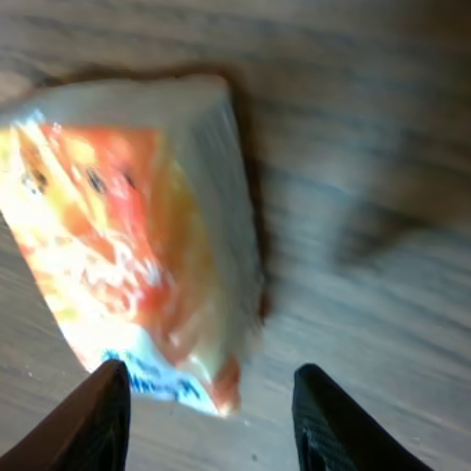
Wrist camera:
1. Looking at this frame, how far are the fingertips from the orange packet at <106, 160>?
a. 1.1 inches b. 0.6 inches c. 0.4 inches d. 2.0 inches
d
